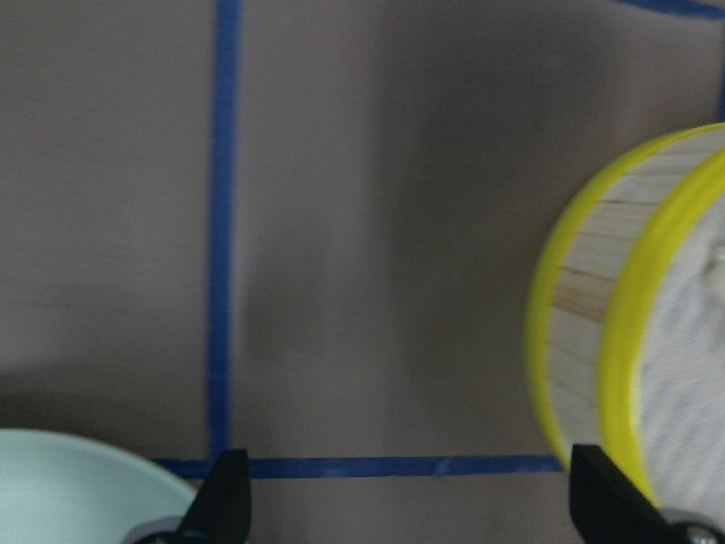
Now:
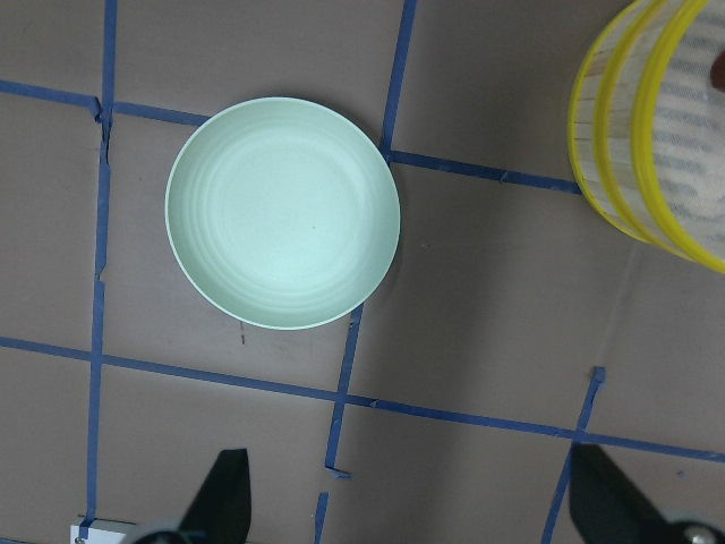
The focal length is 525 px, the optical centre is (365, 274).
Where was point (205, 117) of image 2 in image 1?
out of view
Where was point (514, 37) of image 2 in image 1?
[429, 246]
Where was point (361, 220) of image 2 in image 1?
out of view
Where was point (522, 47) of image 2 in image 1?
[444, 260]
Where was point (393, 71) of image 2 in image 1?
[214, 326]
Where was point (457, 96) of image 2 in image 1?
[340, 354]
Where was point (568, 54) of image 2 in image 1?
[519, 265]
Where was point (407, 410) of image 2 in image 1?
out of view
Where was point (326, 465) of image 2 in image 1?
out of view
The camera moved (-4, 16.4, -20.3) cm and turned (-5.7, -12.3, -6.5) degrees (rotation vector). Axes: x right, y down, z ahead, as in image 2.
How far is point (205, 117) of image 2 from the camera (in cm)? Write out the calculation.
In image 1: out of view, so can't triangulate
Depth ~ 45.2 cm
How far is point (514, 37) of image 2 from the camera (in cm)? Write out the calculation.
In image 1: (429, 246)
Lens distortion: small
With the camera's turn undone = (429, 246) rotated by (5.7, 12.3, 6.5) degrees = (556, 205)
Shift in y = 205 - 37 = 168 px
Pixels from centre = 205 - 274 = -69 px
Depth = (focal length * move down - pixels from centre * move ahead) / shift = (525 * 16.4 - (-69) * (-20.3)) / 168 = (8610 - 1400.7) / 168 = 7209.3 / 168 = 42.9 cm
